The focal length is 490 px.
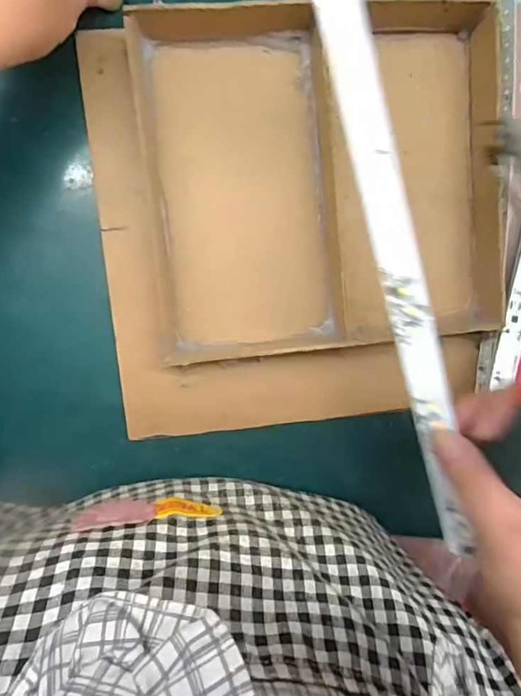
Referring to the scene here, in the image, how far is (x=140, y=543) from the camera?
22.3cm

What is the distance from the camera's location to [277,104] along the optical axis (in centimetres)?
31.6

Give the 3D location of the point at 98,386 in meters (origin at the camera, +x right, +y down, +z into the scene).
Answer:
(-0.107, 0.025, 0.326)

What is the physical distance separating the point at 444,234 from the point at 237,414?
0.19m

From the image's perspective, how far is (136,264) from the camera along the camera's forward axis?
321 mm

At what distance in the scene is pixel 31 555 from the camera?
211mm

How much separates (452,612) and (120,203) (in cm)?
30.2

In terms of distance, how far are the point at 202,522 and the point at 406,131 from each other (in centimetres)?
27.9

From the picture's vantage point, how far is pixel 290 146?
1.053ft

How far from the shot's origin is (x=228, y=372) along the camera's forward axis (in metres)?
0.33

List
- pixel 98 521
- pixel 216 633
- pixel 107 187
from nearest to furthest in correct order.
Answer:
1. pixel 216 633
2. pixel 98 521
3. pixel 107 187

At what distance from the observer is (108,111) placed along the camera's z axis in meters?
0.31

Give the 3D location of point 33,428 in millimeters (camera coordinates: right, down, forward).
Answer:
(-147, 52, 322)

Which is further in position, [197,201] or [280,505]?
[197,201]

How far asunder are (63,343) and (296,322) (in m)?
0.15

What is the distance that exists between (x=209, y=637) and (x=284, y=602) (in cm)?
8.7

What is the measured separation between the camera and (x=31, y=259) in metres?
0.32

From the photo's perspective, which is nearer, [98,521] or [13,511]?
[98,521]

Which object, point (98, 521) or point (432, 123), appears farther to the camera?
point (432, 123)

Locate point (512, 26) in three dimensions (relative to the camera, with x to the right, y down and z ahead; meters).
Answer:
(0.165, -0.211, 0.314)

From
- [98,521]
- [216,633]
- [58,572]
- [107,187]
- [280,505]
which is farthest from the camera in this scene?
[107,187]

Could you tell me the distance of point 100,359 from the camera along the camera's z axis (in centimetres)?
32.4

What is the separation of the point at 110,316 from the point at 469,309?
9.55 inches
